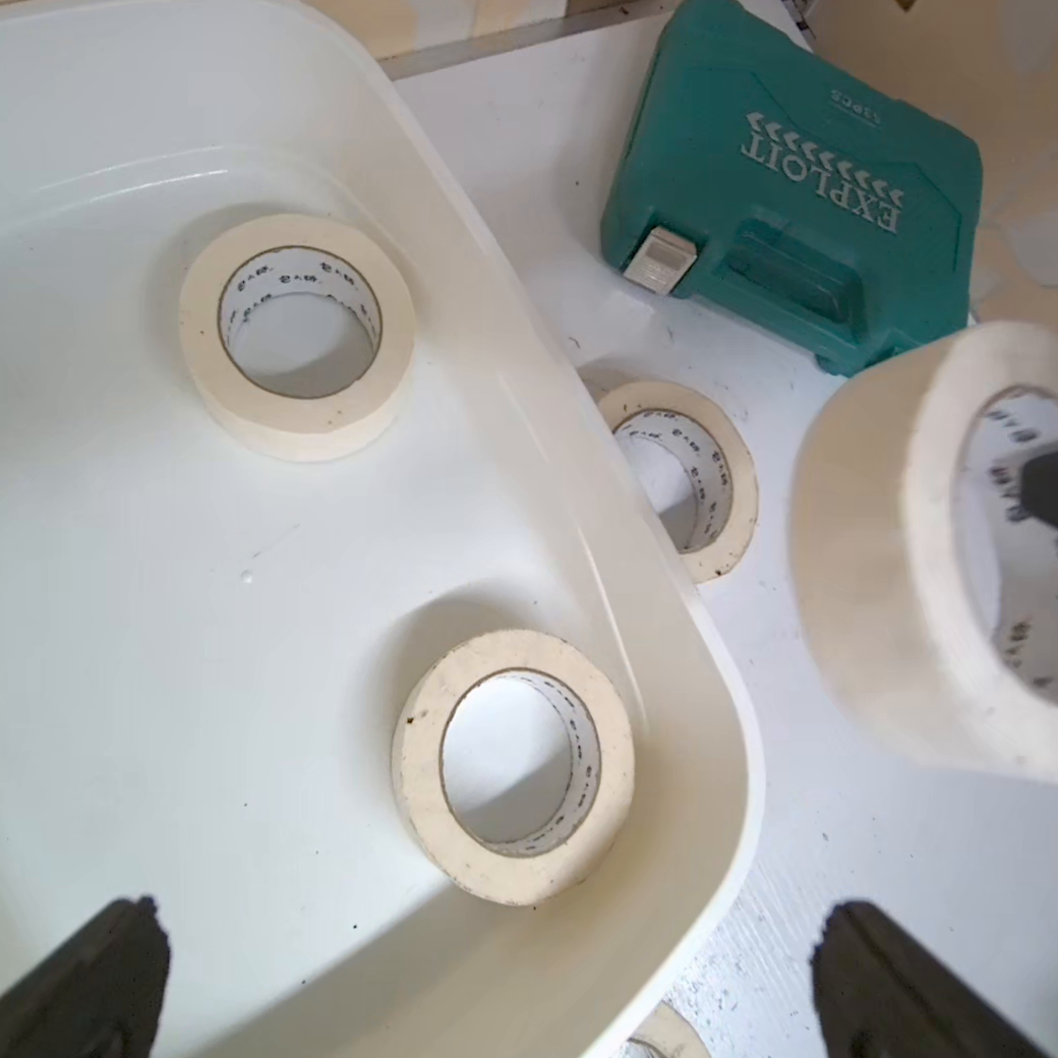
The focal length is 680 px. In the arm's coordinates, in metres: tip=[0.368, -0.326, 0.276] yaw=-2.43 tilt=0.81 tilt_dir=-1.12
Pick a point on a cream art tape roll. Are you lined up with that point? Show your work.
Cream art tape roll: pixel (1015, 707)
Going straight down, the gripper lands at: (356, 824)
Gap right in the picture ≈ 0.143 m
Gap up in the picture ≈ 0.035 m
Picture right, in the arm's axes = (cos(yaw), sin(yaw)) = (cos(-2.43), sin(-2.43)) = (-0.757, -0.653)
Picture up, in the arm's axes = (-sin(yaw), cos(yaw)) = (0.653, -0.757)
Move = gap right · picture right + gap up · picture up = 0.143 · (-0.757, -0.653) + 0.035 · (0.653, -0.757) = (-0.085, -0.120) m
Target = tip + move = (0.368, -0.326) + (-0.085, -0.120) = (0.283, -0.446) m
Length of the move = √((-0.085)² + (-0.120)²) = 0.147 m
Lined up (within 0.02 m)? 0.147 ≥ 0.02, so no
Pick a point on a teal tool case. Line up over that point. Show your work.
Teal tool case: pixel (791, 207)
Going straight down, the gripper lands at: (356, 824)
Gap right in the picture ≈ 0.240 m
Gap up in the picture ≈ 0.335 m
Picture right, in the arm's axes = (cos(yaw), sin(yaw)) = (cos(-2.43), sin(-2.43)) = (-0.757, -0.653)
Picture up, in the arm's axes = (-sin(yaw), cos(yaw)) = (0.653, -0.757)
Move = gap right · picture right + gap up · picture up = 0.240 · (-0.757, -0.653) + 0.335 · (0.653, -0.757) = (0.037, -0.410) m
Target = tip + move = (0.368, -0.326) + (0.037, -0.410) = (0.405, -0.736) m
Length of the move = √(0.037² + (-0.410)²) = 0.412 m
Lined up before moving (within 0.02 m)? 0.412 ≥ 0.02, so no
